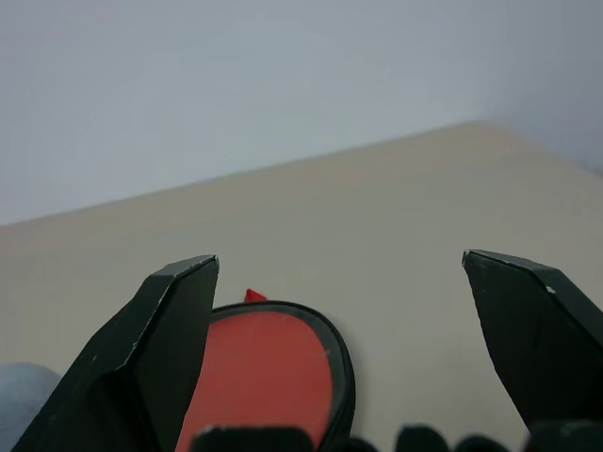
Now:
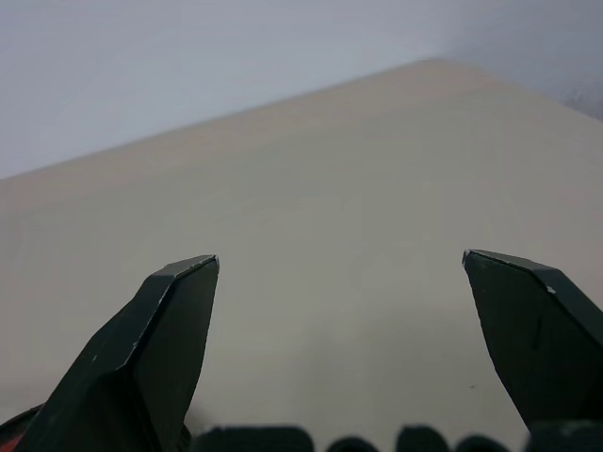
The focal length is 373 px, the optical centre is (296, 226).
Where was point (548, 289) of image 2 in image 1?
on the gripper
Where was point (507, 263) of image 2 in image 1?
on the gripper
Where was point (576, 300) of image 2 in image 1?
on the gripper
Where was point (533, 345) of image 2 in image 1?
on the gripper
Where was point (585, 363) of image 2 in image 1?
on the gripper
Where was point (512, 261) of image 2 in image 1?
on the gripper
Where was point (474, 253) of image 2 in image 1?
on the gripper
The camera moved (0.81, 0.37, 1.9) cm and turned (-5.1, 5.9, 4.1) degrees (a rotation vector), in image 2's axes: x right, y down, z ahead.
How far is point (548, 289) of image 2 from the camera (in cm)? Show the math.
In image 1: it moves with the camera, so can't triangulate
Depth by eye ≈ 7.0 cm
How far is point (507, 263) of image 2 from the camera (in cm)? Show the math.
In image 1: it moves with the camera, so can't triangulate
Depth by eye ≈ 8.3 cm
